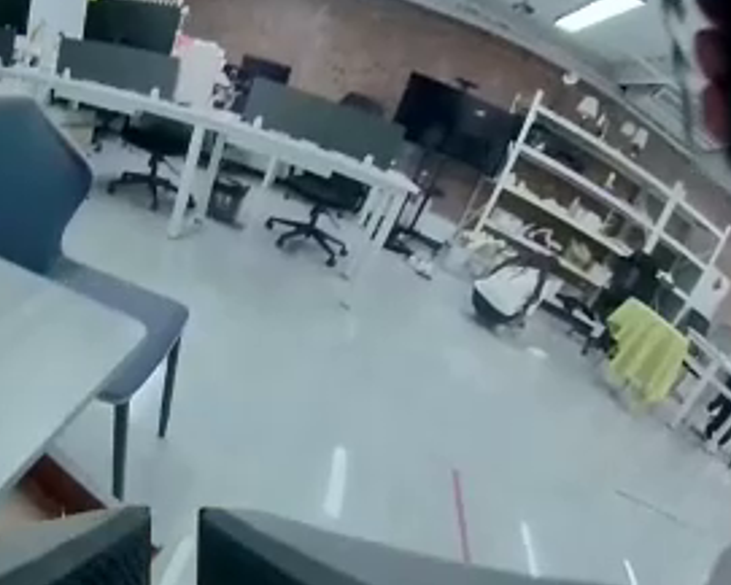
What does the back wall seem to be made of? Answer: Brick
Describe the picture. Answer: A tilted view of an office or lab with white desks, chairs, a large dark screen, white shelving full of items, and a person crouching on the shiny pale floor.
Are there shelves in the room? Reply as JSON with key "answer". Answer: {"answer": "yes"}
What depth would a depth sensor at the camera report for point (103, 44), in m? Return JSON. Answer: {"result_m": 1.79}
